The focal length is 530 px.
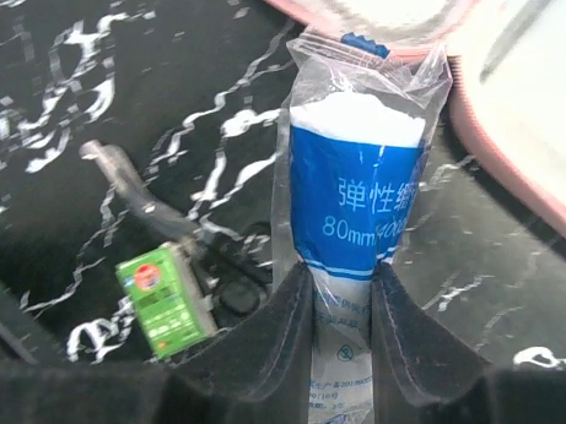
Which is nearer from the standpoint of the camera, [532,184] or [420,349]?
[420,349]

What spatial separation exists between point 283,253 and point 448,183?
0.157 m

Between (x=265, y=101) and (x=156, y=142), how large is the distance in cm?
7.2

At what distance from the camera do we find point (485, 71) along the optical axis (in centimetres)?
27.2

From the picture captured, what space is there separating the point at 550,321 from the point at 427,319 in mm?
223

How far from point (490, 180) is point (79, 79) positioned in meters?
0.254

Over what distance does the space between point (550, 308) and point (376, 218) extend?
20.7 cm

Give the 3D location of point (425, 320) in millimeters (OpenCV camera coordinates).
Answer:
(27, 20, 97)

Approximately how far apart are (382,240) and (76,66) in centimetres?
27.8

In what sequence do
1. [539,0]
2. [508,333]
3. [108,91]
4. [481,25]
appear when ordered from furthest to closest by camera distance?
[108,91], [508,333], [539,0], [481,25]

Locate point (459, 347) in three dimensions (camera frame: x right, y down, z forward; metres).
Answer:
(0.029, 0.022, 0.084)

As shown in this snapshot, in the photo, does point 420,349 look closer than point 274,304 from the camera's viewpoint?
Yes

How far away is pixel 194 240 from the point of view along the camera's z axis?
0.328m

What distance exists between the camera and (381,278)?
124mm

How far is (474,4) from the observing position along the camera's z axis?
0.667 ft

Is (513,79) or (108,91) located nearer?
(513,79)

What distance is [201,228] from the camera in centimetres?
32.6

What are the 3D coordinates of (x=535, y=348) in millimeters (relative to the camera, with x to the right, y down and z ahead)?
(142, 77, 283)

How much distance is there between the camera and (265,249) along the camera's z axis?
0.319 m

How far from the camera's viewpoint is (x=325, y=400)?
5.84 inches

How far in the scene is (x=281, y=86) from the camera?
31.0 centimetres

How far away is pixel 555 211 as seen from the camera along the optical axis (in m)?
0.204

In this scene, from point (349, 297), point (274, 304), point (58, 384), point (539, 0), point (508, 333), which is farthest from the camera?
point (508, 333)
